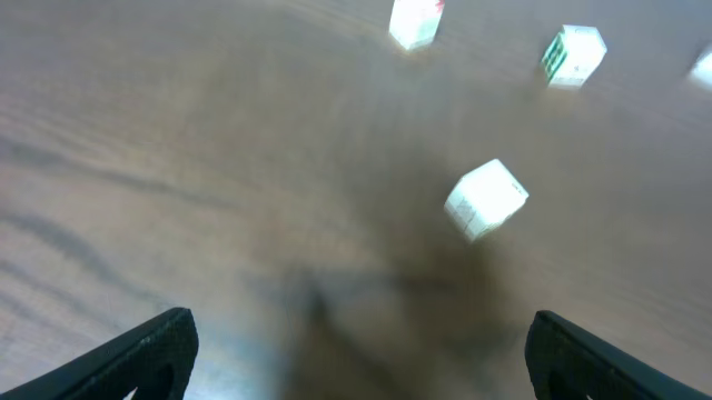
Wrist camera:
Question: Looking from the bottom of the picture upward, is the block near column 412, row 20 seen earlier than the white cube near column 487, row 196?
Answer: no

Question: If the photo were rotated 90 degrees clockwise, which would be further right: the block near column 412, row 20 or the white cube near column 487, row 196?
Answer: the block

